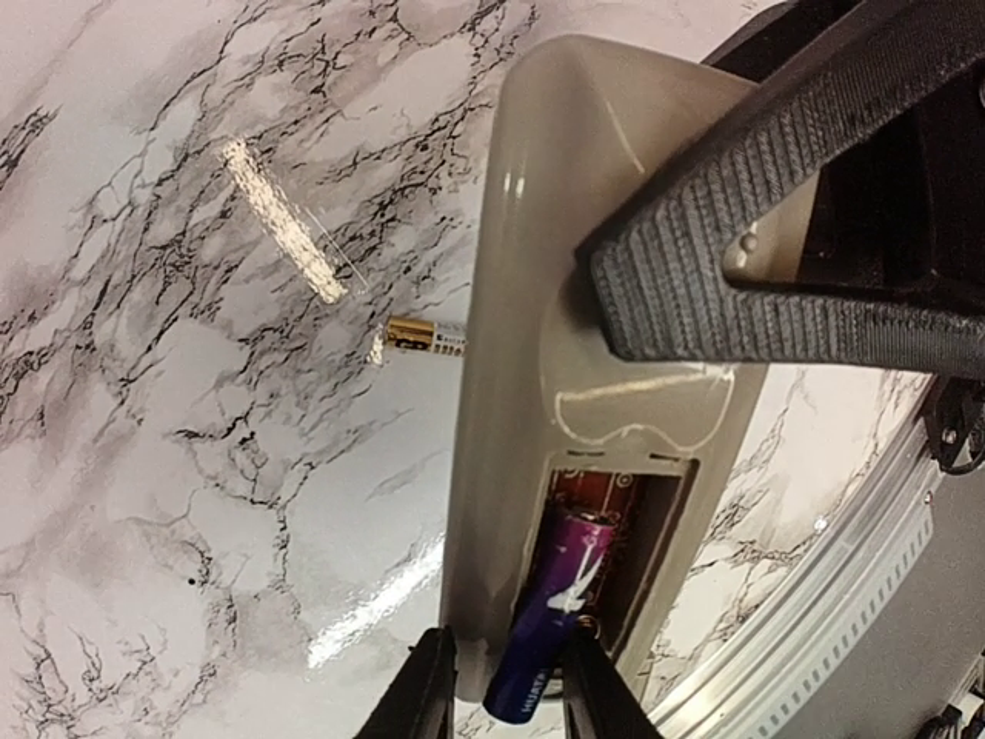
Input: If detections are sorted by top-left-origin y in descending order, which comes first, the gold-and-white battery @ (416,334) or the dark blue-purple battery @ (579,538)?
Output: The dark blue-purple battery.
Input: If the dark blue-purple battery @ (579,538) should be pushed away from the gold-and-white battery @ (416,334), do the fingers go on its left or right side in the camera image?
Output: Left.
Input: Cutting away the image from the top down, is the gold-and-white battery @ (416,334) gone before the dark blue-purple battery @ (579,538)?
Output: Yes.
Input: When the dark blue-purple battery @ (579,538) is pulled away from the gold-and-white battery @ (416,334), which side of the dark blue-purple battery @ (579,538) goes last, right or left?
Output: Left.
